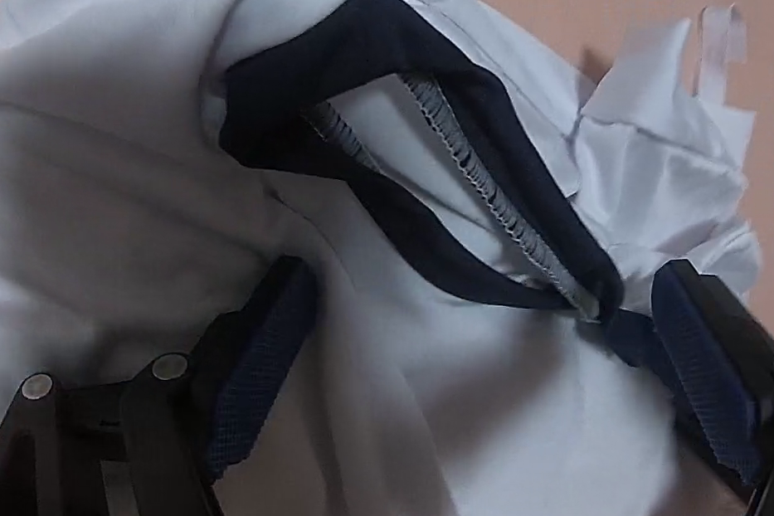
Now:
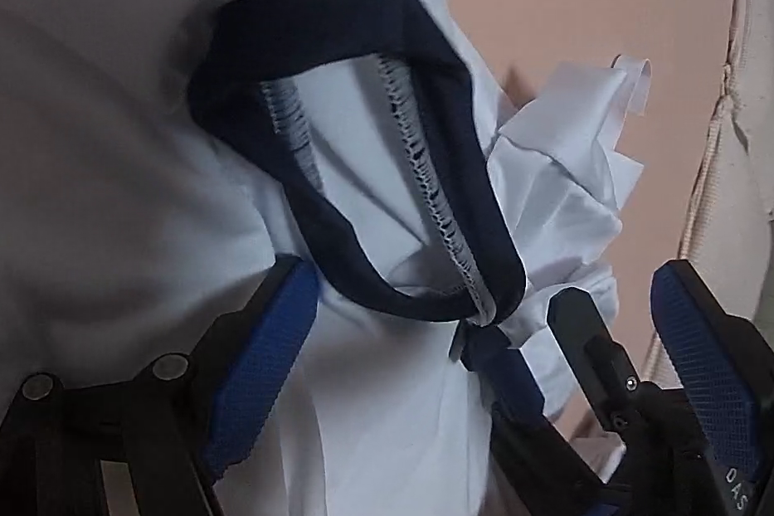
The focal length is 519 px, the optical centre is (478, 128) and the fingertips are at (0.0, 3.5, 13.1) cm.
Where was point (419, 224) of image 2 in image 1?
[491, 227]
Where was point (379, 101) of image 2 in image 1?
[415, 117]
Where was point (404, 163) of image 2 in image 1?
[456, 172]
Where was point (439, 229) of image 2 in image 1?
[506, 231]
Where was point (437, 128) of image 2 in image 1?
[481, 132]
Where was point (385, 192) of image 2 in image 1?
[455, 200]
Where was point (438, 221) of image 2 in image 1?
[503, 224]
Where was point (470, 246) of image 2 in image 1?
[546, 242]
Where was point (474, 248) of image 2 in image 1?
[551, 242]
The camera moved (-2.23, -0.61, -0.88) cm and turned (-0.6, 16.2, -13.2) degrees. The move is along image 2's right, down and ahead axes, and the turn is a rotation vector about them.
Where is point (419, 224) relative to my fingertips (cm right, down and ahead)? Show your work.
In image 1: (491, 227)
Lens distortion: small
With the camera's turn undone = (491, 227) rotated by (0.6, -16.2, 13.2) degrees = (319, 208)
Parallax in x = 319 − 419 = -100 px
Pixels from centre = 319 − 478 = -159 px
Depth = (focal length × move right − pixels from centre × move ahead) / parallax = (519 × (-2.23) − (-159) × (-0.88)) / (-100) = (-1157.37 − 139.92) / (-100) = -1297.29 / (-100) = 13.0 cm
Right of the camera = (x − centre x) × depth / focal length = (419 − 478) × 13.0 / 519 = -1.5 cm
Down from the camera = (y − centre y) × depth / focal length = (224 − 128) × 13.0 / 519 = 2.4 cm
Offset = (right, down, depth) − fingertips = (-1.5, 2.4, 13.0) − (0.0, 3.5, 13.1) = (-1.5, -1.1, -0.1) cm
Would the fingertips close on that exact spot? maybe
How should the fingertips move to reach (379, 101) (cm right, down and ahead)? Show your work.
In image 1: (415, 117)
Lens distortion: small
With the camera's turn undone = (415, 117) rotated by (0.6, -16.2, 13.2) degrees = (263, 77)
Parallax in x = 263 − 379 = -116 px
Pixels from centre = 263 − 478 = -215 px
Depth = (focal length × move right − pixels from centre × move ahead) / parallax = (519 × (-2.23) − (-215) × (-0.88)) / (-116) = (-1157.37 − 189.2) / (-116) = -1346.57 / (-116) = 11.6 cm
Right of the camera = (x − centre x) × depth / focal length = (379 − 478) × 11.6 / 519 = -2.2 cm
Down from the camera = (y − centre y) × depth / focal length = (101 − 128) × 11.6 / 519 = -0.6 cm
Offset = (right, down, depth) − fingertips = (-2.2, -0.6, 11.6) − (0.0, 3.5, 13.1) = (-2.2, -4.1, -1.5) cm
Would the fingertips close on that exact spot? no
